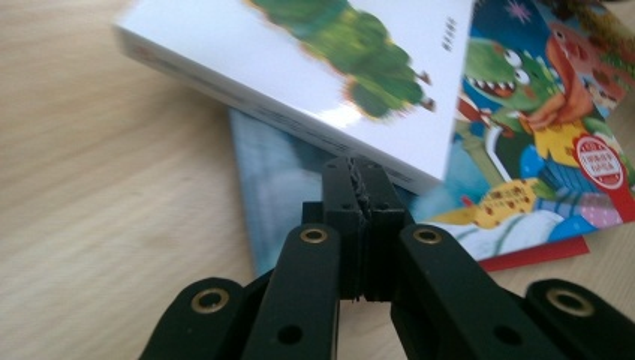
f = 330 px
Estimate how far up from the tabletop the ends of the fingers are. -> 4.3cm
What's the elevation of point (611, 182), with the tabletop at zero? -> 3.0cm
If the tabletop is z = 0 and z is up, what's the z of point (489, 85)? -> 3.0cm
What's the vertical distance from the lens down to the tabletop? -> 13.9cm
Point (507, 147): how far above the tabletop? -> 3.0cm
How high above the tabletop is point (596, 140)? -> 3.0cm
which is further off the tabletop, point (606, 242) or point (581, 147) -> Point (581, 147)
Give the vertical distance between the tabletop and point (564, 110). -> 3.0cm
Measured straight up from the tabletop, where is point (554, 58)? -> 2.9cm
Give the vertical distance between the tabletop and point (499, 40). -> 3.0cm
